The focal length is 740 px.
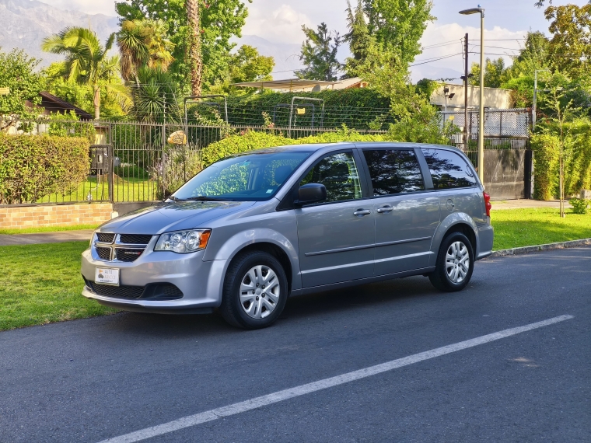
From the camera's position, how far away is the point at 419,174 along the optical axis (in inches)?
344

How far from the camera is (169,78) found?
35.3m

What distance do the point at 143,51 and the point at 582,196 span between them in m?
28.8

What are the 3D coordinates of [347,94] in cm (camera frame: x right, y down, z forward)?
(237, -575, 3359)

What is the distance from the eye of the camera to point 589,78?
1072 inches

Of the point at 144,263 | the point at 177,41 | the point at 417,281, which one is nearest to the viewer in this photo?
the point at 144,263

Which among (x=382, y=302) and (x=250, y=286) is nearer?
(x=250, y=286)

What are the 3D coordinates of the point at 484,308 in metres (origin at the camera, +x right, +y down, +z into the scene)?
(2.05, 0.94, 8.05)

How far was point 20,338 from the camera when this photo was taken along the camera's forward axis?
6.75m

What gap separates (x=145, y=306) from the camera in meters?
6.58

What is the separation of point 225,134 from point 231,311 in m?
14.6

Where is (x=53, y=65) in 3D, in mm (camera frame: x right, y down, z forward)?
(-24891, -16021, 76375)

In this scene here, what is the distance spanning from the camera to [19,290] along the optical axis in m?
8.88

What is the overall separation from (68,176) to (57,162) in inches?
17.5

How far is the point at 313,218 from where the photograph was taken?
24.2 ft

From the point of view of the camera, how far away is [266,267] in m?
7.02

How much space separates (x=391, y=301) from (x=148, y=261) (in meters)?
3.18

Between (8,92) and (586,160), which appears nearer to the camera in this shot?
(8,92)

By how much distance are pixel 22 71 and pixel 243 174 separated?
15.6 meters

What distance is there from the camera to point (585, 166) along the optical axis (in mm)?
28328

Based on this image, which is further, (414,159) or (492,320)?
(414,159)

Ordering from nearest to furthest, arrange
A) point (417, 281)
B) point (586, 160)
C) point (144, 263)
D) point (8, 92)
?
point (144, 263) → point (417, 281) → point (8, 92) → point (586, 160)

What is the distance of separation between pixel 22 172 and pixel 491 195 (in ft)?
53.7
